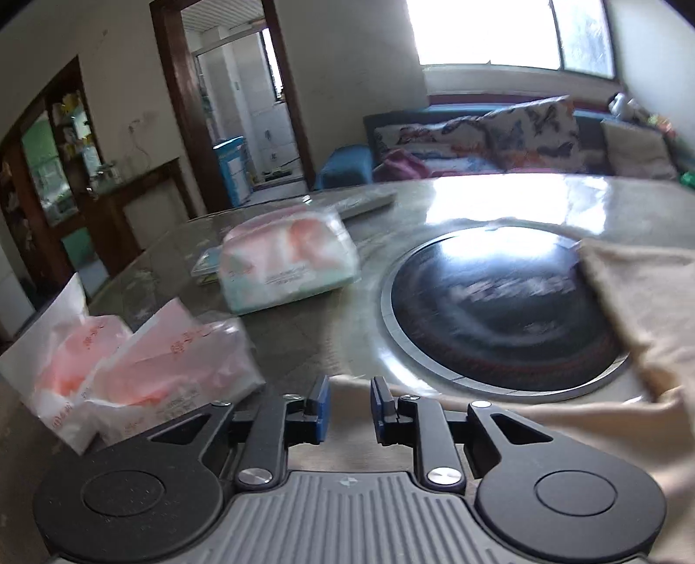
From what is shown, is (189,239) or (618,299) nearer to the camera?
(618,299)

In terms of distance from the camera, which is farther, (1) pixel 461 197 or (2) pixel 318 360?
(1) pixel 461 197

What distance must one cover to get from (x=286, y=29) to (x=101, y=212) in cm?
153.1

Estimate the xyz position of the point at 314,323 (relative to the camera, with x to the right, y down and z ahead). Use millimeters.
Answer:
(-27, 34, 271)

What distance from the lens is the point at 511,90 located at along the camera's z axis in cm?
201.1

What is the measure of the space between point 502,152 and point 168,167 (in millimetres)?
2153

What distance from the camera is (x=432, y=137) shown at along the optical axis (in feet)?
5.233

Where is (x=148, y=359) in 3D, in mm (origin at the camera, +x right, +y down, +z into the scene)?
(-129, 48, 177)

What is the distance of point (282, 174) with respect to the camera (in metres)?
3.961

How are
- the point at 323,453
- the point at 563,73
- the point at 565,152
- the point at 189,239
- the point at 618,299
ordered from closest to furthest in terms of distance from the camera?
the point at 323,453, the point at 618,299, the point at 189,239, the point at 565,152, the point at 563,73

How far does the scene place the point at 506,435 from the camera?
0.081m

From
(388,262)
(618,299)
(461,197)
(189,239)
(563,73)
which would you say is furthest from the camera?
(563,73)

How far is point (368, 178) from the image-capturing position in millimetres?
1272

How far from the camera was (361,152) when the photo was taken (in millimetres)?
1535

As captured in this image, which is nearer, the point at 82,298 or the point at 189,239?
the point at 82,298

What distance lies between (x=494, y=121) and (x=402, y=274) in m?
1.685

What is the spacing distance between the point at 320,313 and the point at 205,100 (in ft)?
12.683

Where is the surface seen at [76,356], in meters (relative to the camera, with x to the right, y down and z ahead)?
(-0.229, 0.058, 0.197)

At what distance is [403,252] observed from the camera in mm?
347

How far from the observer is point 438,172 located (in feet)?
4.644

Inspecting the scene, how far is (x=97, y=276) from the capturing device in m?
2.521

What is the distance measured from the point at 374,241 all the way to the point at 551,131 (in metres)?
1.762

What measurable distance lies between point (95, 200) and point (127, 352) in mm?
1868
